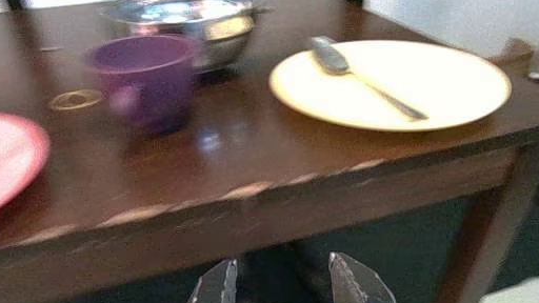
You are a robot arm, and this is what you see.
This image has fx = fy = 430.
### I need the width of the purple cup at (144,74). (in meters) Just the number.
0.079

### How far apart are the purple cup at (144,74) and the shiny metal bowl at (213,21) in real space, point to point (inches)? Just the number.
5.1

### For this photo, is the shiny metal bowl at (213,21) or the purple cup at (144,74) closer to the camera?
purple cup

